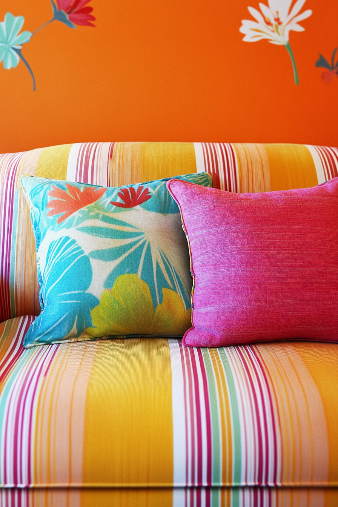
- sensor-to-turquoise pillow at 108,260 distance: 44.8 inches
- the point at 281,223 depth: 44.1 inches
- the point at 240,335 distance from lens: 42.2 inches
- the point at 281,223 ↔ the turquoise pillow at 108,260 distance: 15.1 inches
